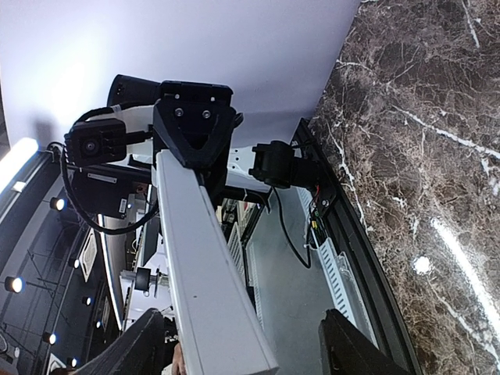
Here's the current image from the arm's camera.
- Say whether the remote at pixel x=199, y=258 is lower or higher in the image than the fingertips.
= higher
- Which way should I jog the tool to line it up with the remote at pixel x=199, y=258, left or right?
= left
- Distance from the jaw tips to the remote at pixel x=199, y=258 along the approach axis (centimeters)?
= 1.4
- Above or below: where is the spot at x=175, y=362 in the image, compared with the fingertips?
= below
